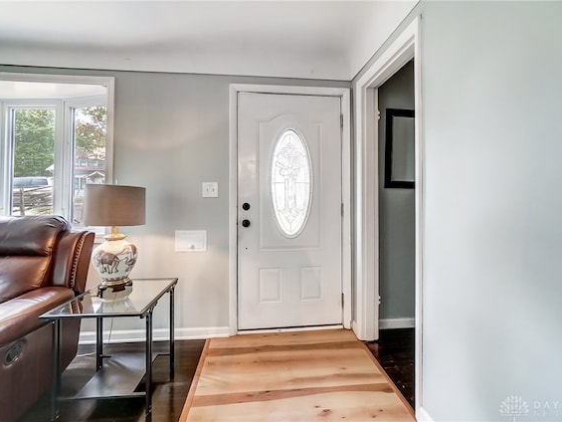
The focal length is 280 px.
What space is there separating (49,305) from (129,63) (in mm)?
1793

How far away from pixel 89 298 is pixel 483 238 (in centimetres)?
197

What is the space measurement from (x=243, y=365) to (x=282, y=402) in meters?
0.45

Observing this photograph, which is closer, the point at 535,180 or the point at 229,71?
the point at 535,180

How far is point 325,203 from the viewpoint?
2.39 m

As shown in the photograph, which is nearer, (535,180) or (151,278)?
(535,180)

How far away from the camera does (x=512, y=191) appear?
88cm

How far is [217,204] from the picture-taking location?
2.31m

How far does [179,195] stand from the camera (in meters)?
2.28

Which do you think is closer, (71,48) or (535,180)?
(535,180)

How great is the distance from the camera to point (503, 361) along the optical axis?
92cm

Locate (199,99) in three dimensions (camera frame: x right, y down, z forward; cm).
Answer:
(-65, -90, 230)

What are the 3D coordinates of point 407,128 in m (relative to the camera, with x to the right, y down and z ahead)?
(1.07, -0.69, 2.34)

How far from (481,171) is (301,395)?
146 cm

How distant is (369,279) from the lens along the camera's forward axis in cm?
220

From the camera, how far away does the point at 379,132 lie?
91.2 inches

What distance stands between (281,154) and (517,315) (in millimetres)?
1850

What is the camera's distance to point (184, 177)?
2.29m

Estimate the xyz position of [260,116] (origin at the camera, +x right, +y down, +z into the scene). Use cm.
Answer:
(-17, -78, 234)

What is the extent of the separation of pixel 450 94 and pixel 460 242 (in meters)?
0.63

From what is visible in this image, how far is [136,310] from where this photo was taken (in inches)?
57.5
